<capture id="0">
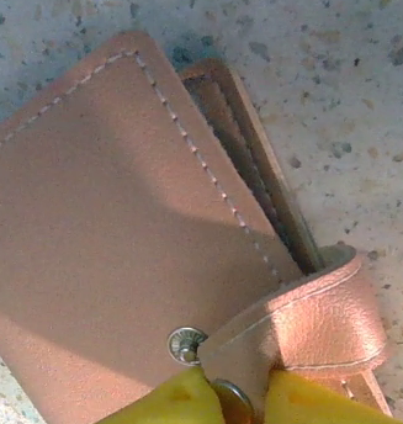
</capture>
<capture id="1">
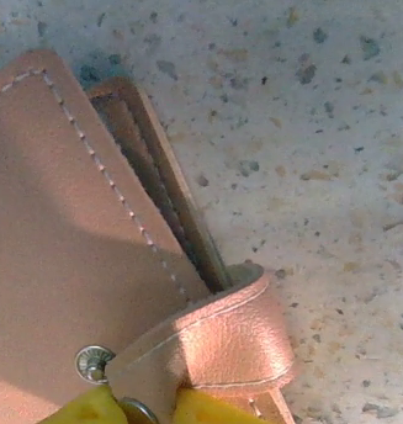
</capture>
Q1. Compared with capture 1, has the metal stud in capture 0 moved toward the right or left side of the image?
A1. right

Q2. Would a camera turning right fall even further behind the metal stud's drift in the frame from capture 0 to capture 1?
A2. yes

